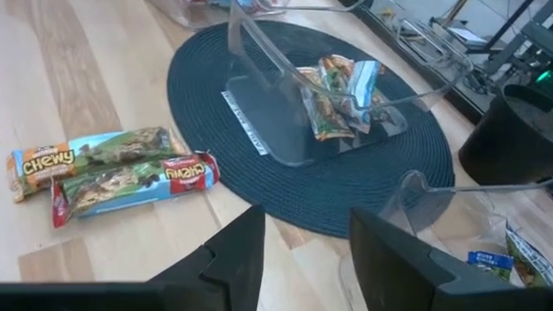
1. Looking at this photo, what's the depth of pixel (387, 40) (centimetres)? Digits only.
61
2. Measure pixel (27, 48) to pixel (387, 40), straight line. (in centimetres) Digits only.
55
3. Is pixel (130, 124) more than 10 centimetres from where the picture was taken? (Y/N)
Y
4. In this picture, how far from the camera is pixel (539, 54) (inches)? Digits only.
97
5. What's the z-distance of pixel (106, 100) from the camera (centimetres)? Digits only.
32
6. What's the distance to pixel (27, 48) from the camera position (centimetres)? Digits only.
33
